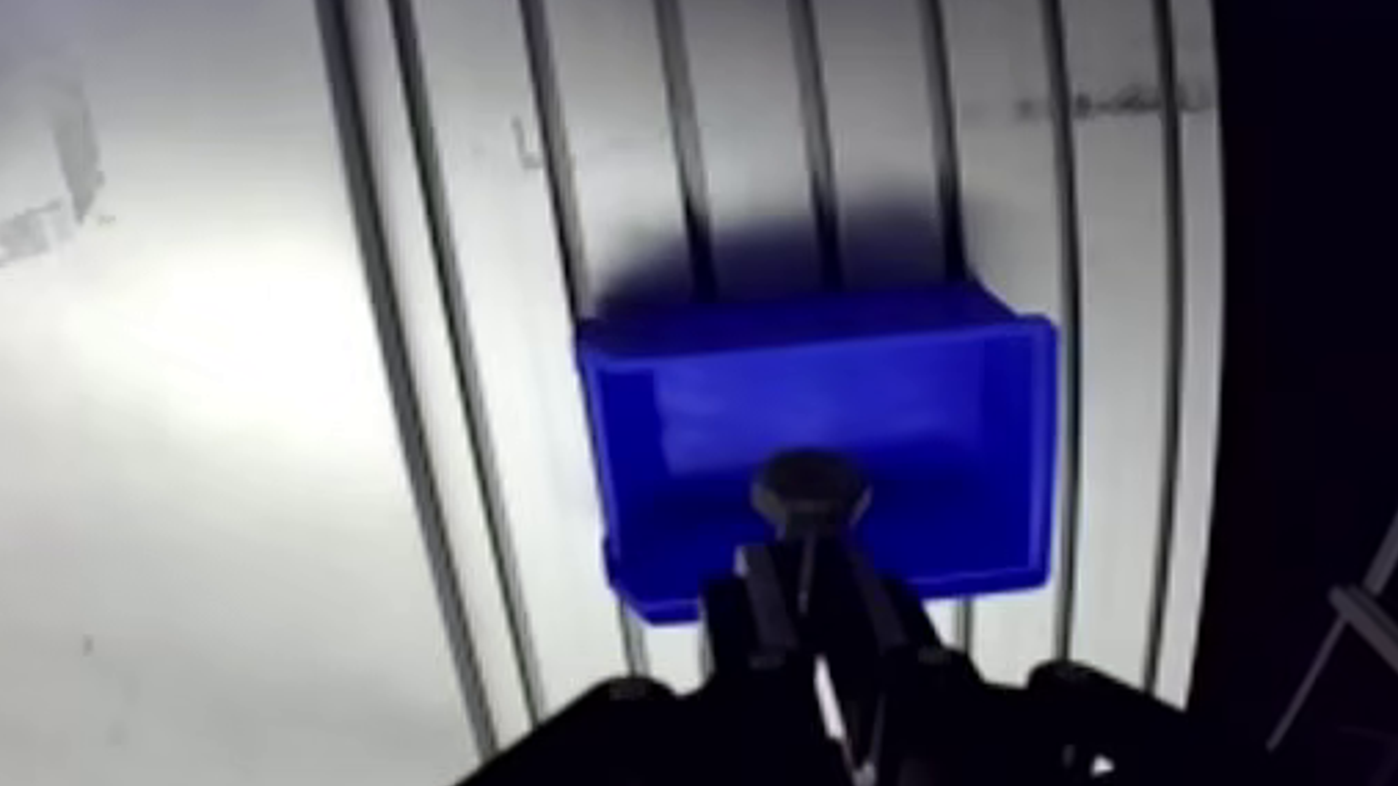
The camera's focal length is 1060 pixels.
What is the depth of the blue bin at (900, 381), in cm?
39.3
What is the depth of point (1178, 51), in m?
0.358
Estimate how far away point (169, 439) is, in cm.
43.2
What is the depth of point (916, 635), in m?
0.148
